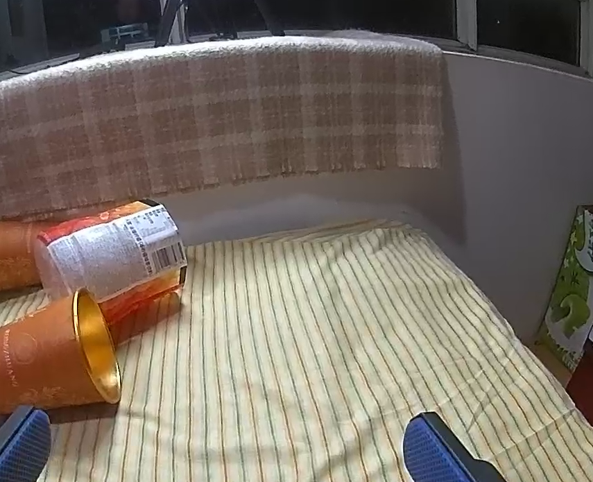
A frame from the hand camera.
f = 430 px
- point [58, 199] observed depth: 35.5cm
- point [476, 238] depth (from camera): 54.8cm
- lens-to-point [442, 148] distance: 46.5cm
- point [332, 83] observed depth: 38.8cm
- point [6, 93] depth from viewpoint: 29.8cm
